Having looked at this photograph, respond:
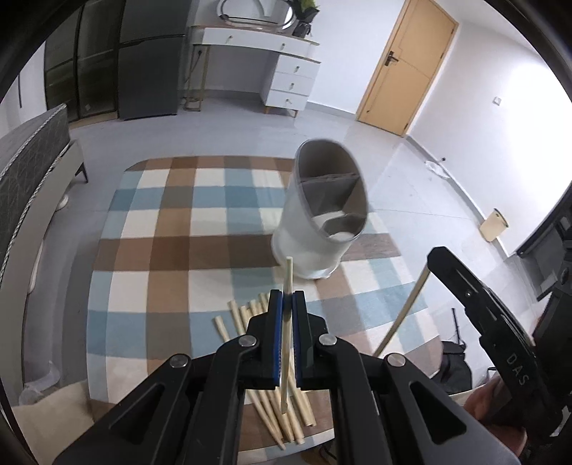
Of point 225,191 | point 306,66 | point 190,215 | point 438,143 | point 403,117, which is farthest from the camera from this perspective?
point 403,117

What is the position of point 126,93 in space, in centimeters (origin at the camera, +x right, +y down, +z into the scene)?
(-109.7, -104.0, 94.8)

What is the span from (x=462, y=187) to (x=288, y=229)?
264.3 centimetres

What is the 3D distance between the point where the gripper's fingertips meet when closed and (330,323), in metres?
0.196

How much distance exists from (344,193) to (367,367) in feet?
0.860

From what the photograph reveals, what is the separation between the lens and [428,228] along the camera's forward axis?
1196 mm

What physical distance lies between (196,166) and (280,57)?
1372 millimetres

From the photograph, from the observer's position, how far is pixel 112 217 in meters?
0.299

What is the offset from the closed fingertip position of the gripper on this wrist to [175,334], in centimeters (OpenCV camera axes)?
(-13.5, 7.8, 10.2)

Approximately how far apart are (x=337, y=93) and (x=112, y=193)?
87.66 inches

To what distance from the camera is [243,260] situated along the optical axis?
32.5 centimetres

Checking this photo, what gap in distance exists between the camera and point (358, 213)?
296mm

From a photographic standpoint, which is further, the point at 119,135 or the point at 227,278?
the point at 119,135

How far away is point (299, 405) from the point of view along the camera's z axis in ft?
0.706

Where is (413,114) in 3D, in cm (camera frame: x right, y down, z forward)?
(172.1, -173.4, 221.2)

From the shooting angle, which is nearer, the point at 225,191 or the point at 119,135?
the point at 225,191

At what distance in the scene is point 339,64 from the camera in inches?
63.00

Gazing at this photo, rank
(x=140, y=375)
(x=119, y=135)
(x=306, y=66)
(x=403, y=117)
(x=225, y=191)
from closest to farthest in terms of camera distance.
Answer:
(x=140, y=375) < (x=225, y=191) < (x=119, y=135) < (x=306, y=66) < (x=403, y=117)

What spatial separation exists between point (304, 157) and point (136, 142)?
4.165 feet

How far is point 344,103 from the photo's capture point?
2.017m

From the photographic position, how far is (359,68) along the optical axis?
5.409 feet

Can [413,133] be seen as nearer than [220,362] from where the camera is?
No

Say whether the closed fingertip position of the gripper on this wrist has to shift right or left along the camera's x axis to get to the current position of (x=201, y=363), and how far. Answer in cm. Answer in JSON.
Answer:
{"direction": "left", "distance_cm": 3.0}

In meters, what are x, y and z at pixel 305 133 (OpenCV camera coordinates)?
(0.157, -0.835, 1.519)

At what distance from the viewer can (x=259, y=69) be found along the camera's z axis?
60.50 inches

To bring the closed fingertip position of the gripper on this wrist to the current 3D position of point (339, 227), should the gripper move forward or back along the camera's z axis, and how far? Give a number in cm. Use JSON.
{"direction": "forward", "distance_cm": 14.7}

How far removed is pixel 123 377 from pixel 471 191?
286.1cm
